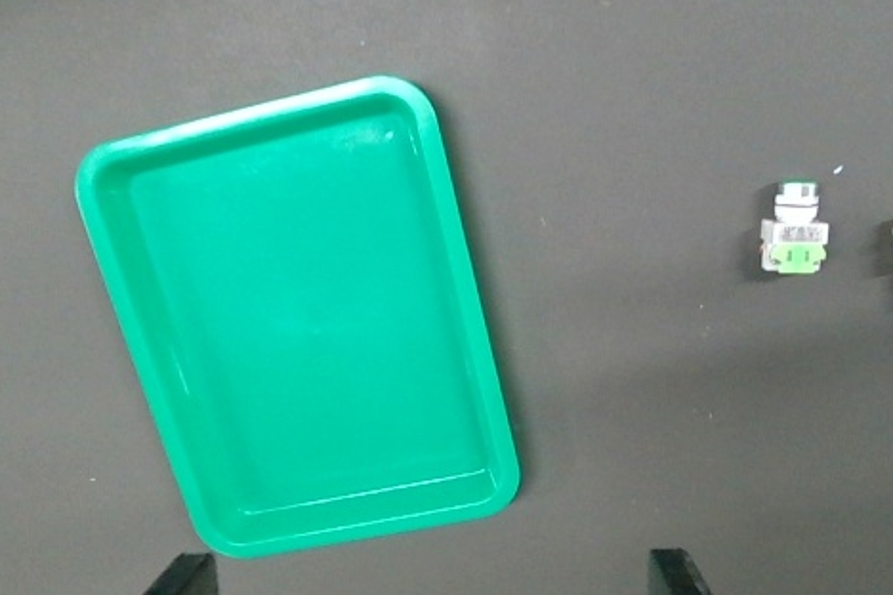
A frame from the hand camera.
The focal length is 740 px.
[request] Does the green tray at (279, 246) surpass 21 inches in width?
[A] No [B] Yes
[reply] A
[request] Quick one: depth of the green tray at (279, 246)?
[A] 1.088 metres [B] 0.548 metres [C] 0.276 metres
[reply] B
